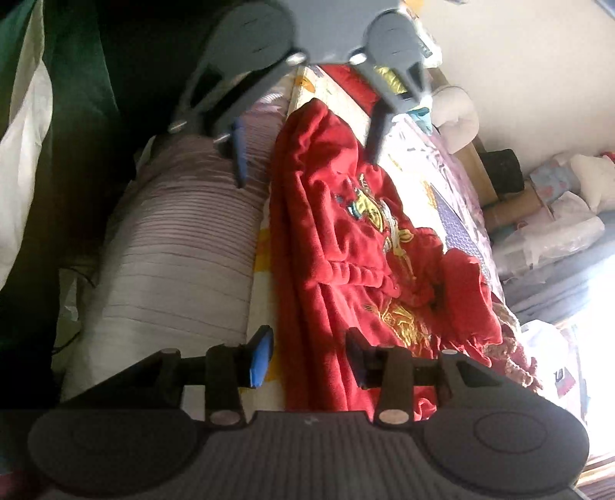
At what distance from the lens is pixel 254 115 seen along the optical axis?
256mm

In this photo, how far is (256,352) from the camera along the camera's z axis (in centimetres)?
9.6

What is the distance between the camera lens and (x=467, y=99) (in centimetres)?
110.4

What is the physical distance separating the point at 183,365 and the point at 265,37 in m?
0.14

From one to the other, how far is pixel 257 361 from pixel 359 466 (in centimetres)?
6.0

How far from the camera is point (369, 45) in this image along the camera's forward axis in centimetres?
12.5

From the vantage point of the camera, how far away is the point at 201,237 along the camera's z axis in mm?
170

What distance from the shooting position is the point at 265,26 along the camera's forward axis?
96 mm

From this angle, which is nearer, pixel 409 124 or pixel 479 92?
pixel 409 124

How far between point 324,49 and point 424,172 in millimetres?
643

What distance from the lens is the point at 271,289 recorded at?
175 millimetres

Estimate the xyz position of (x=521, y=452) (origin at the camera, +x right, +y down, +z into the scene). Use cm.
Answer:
(4.2, 3.8, 3.6)

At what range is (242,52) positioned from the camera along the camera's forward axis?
4.03 inches

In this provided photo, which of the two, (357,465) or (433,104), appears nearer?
(357,465)

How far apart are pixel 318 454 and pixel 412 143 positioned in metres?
0.85

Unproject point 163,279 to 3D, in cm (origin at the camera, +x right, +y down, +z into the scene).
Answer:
(-8.6, 0.9, 15.1)

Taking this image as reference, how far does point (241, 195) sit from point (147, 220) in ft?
0.23

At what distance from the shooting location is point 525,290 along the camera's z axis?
1486 mm

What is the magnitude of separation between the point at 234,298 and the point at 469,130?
5.180ft

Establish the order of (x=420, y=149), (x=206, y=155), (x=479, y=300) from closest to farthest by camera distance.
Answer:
1. (x=206, y=155)
2. (x=479, y=300)
3. (x=420, y=149)

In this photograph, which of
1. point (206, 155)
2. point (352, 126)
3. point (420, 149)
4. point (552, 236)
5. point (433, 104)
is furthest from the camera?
point (552, 236)

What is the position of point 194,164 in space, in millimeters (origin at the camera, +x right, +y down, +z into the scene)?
(-90, -77, 199)
